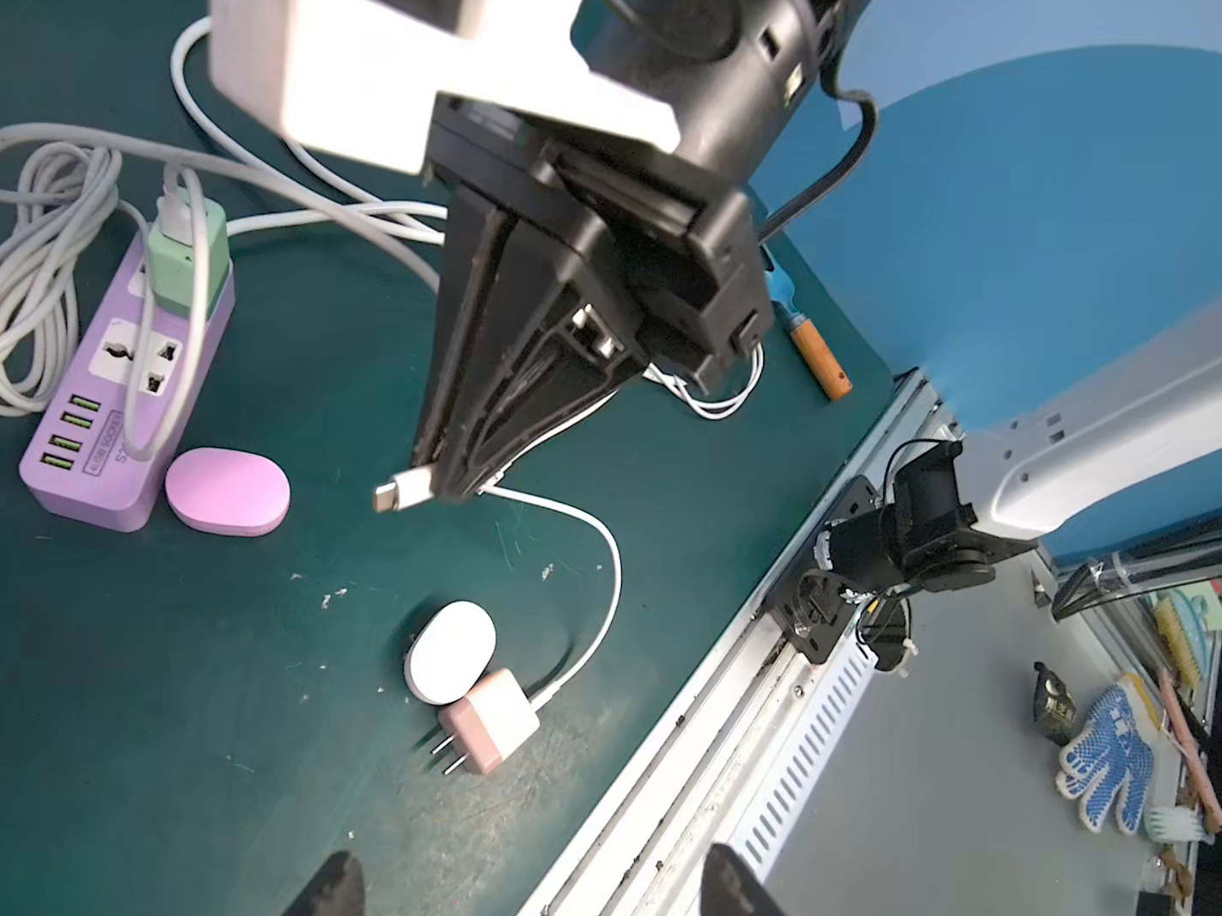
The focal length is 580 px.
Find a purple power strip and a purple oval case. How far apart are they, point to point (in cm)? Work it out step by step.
Purple power strip: at (87, 480), depth: about 27.1 cm
Purple oval case: at (224, 488), depth: about 30.1 cm
Gap in the image plane: about 4.9 cm
Depth gap = 30.1 - 27.1 = 3.0 cm
Distance = sqrt(gap in the image plane^2 + depth gap^2) = sqrt(4.9^2 + 3.0^2) = 5.7 cm
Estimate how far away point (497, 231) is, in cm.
15.4
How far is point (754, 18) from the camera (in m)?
0.145
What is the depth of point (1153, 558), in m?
0.591
